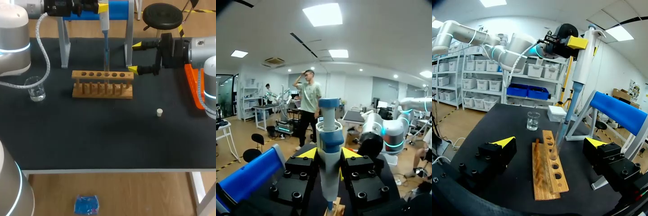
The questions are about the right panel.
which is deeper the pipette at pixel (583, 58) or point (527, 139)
Point (527, 139) is more distant.
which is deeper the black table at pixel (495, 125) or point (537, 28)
Point (537, 28) is more distant.
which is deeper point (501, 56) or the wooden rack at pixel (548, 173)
Point (501, 56) is more distant.
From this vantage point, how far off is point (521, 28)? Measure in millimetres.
Its depth is about 1769 millimetres.
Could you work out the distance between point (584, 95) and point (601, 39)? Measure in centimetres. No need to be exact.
About 198 centimetres apart.
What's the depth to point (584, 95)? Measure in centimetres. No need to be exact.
Point (584, 95) sits about 259 centimetres away.
